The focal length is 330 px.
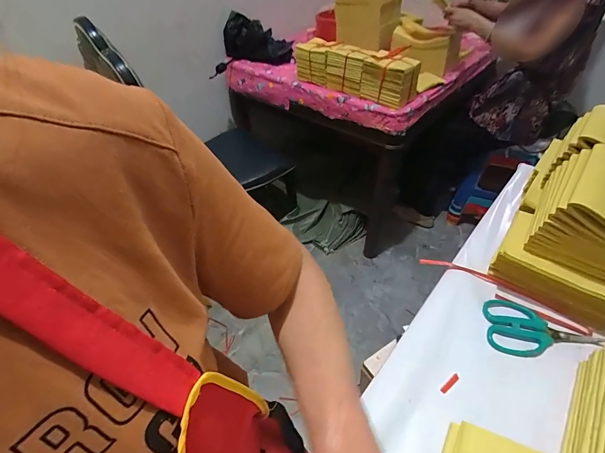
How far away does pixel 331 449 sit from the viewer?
0.791 ft

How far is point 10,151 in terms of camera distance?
135 mm

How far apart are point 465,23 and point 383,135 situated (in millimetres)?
637

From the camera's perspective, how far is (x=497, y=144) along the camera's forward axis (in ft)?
5.135

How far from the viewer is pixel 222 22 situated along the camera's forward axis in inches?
62.36

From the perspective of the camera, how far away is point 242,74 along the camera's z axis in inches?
65.44

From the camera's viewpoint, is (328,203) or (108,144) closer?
(108,144)

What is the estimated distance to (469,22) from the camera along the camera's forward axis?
137.8cm

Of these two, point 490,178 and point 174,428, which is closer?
point 174,428

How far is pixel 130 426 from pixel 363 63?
4.299ft

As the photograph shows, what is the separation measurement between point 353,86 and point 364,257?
0.887 m

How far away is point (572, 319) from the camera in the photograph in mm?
494

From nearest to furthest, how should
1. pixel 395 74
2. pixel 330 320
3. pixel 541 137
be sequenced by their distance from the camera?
pixel 330 320 → pixel 395 74 → pixel 541 137

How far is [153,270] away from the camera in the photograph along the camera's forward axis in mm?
183

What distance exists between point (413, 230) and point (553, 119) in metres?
0.832

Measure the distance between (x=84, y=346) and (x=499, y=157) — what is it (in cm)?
187.4

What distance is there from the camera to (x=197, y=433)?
0.610 feet

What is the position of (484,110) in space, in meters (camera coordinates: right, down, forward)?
(0.845, -0.539, 1.553)

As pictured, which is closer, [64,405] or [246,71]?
[64,405]

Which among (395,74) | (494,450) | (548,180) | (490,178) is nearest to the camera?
(494,450)

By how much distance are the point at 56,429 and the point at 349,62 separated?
1.361 m

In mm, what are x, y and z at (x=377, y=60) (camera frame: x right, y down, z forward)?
(273, -608, 1221)

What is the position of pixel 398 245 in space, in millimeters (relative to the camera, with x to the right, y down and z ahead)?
(543, 106, 1879)
